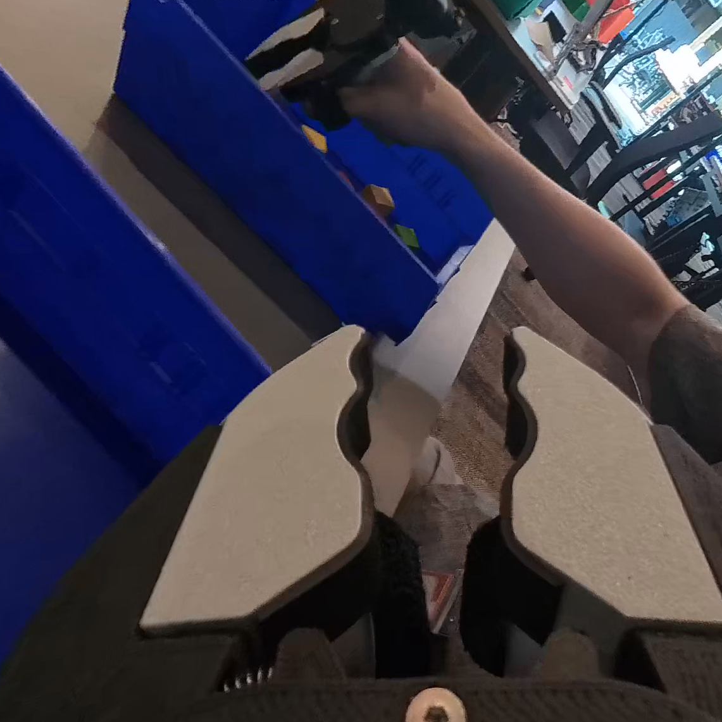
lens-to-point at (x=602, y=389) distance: 0.095 m
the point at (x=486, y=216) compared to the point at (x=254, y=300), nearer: the point at (x=254, y=300)
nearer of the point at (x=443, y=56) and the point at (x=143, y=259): the point at (x=143, y=259)
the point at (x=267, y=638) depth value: 0.065 m
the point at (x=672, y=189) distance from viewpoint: 4.367 m
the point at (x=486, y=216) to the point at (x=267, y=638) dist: 0.521 m
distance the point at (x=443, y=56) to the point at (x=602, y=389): 3.088 m
